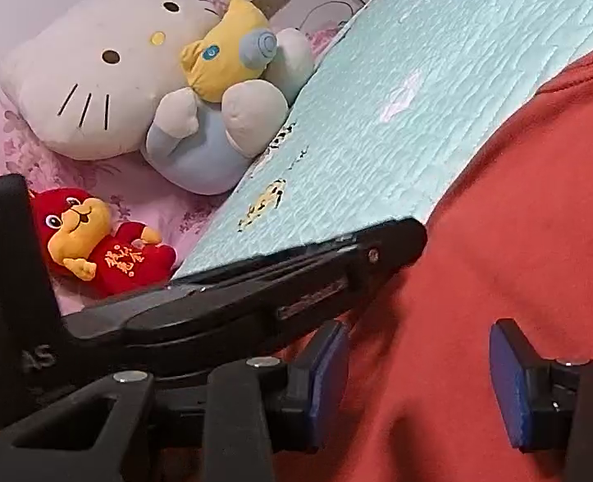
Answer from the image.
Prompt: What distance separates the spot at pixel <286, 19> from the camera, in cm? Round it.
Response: about 197 cm

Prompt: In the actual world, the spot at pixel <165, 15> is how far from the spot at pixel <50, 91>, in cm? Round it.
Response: about 28 cm

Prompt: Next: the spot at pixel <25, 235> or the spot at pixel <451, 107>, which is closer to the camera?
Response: the spot at pixel <25, 235>

